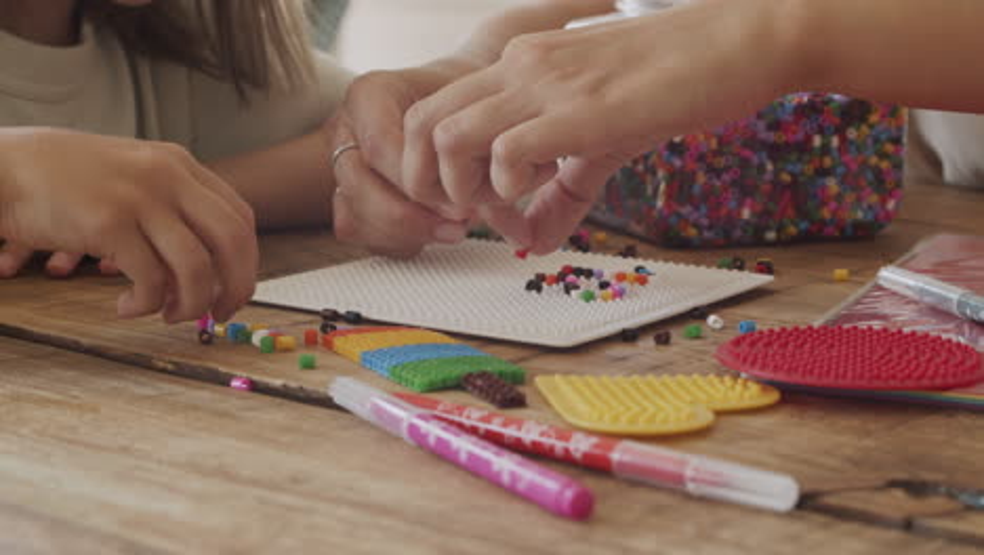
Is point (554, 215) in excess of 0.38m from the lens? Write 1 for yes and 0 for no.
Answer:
1
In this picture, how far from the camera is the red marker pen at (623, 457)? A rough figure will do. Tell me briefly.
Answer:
Around 0.59m.
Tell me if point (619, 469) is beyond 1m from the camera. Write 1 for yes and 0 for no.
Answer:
0
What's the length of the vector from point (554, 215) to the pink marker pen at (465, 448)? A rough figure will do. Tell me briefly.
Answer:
Roughly 0.30m in a straight line.
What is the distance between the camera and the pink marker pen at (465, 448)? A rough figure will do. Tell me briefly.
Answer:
Estimated at 0.60m.
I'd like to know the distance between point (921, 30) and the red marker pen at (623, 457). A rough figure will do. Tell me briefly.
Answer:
Just about 0.25m.
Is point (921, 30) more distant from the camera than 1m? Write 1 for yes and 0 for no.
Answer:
0
